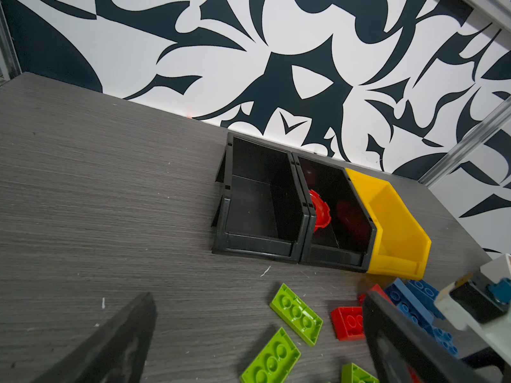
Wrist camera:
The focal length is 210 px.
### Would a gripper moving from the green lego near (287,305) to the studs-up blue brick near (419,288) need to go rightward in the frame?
Yes

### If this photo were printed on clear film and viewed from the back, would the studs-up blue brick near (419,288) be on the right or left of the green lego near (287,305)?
Left

